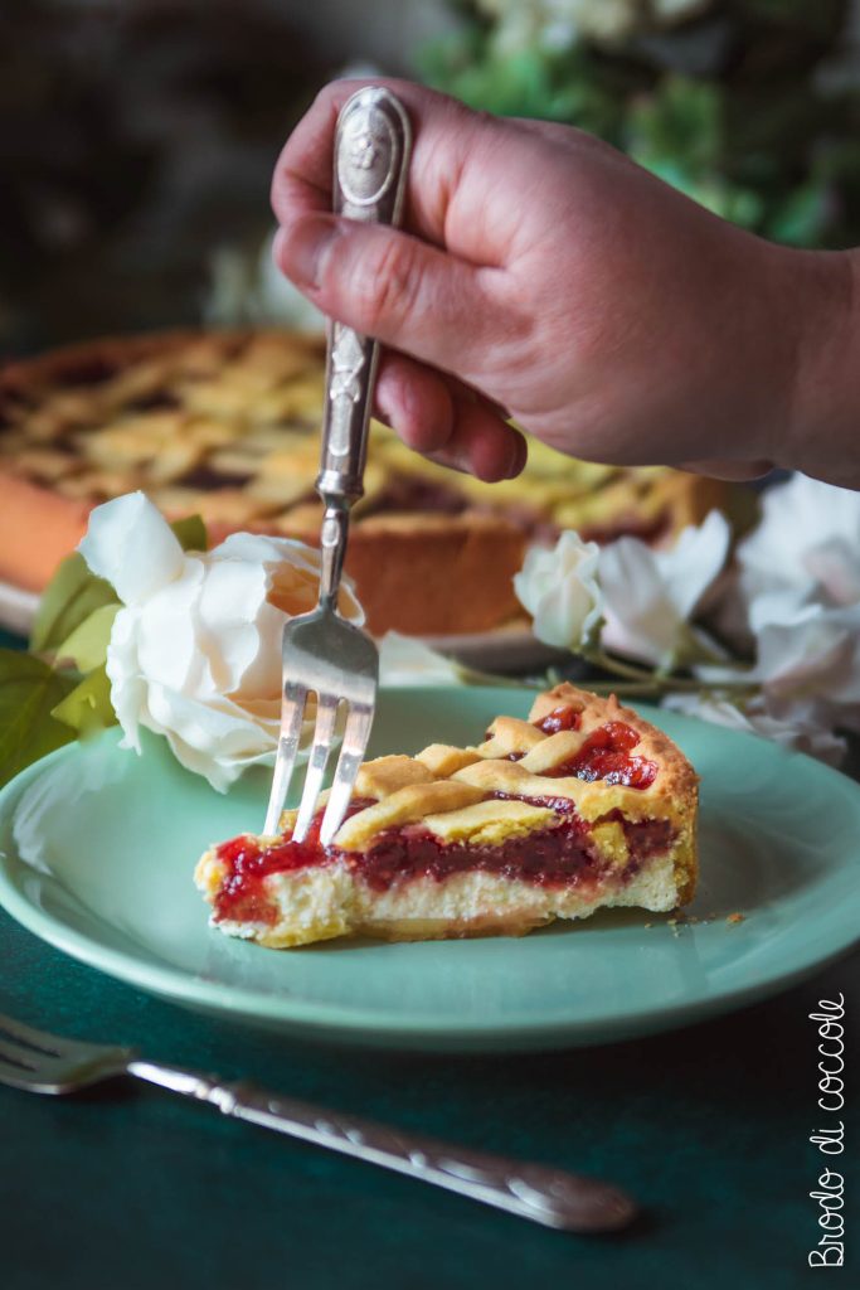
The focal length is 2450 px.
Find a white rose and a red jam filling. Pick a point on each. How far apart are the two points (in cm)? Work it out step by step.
White rose: pixel (200, 635), depth ≈ 55.6 cm
Red jam filling: pixel (436, 859), depth ≈ 53.0 cm
Gap in the image plane ≈ 7.2 cm
Depth gap = 55.6 − 53.0 = 2.6 cm
Straight-line distance = √(gap in the image plane² + depth gap²) = √(7.2² + 2.6²) = 7.7 cm
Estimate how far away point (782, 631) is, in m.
0.619
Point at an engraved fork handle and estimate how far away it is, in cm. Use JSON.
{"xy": [351, 348], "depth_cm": 49.8}
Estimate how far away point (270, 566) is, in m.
0.566
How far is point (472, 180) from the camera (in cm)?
47.8
